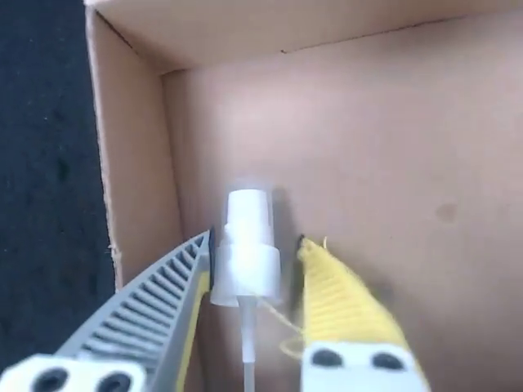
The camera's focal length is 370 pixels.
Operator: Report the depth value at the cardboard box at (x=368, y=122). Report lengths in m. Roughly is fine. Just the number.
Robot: 0.14
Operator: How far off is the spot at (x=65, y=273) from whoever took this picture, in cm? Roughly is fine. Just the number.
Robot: 15
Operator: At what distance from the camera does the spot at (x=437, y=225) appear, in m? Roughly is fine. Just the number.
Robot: 0.14
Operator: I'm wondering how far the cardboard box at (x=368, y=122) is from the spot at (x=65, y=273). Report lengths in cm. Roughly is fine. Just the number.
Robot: 13
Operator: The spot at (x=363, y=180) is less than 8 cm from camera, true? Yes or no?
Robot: No.
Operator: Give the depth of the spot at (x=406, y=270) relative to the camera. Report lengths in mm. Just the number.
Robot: 138
